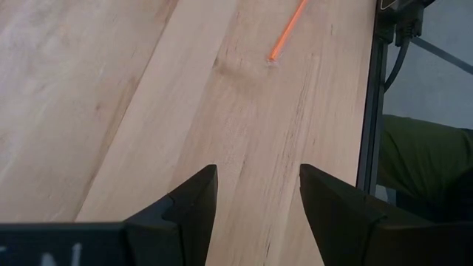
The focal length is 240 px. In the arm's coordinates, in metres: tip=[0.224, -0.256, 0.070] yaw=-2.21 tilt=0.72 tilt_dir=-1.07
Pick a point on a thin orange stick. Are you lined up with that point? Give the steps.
Thin orange stick: at (281, 41)
Where the gripper would land, going straight down: (218, 188)
Gap right in the picture ≈ 0.055 m
Gap up in the picture ≈ 0.136 m
Picture right, in the arm's axes = (cos(yaw), sin(yaw)) = (cos(-2.21), sin(-2.21)) = (-0.597, -0.803)
Picture up, in the arm's axes = (-sin(yaw), cos(yaw)) = (0.803, -0.597)
Move = gap right × picture right + gap up × picture up = 0.055 × (-0.597, -0.803) + 0.136 × (0.803, -0.597) = (0.076, -0.125) m
Target = tip + move = (0.224, -0.256) + (0.076, -0.125) = (0.300, -0.381) m
Distance to move = √(0.076² + (-0.125)²) = 0.146 m
Lined up (within 0.02 m)? 0.146 ≥ 0.02, so no
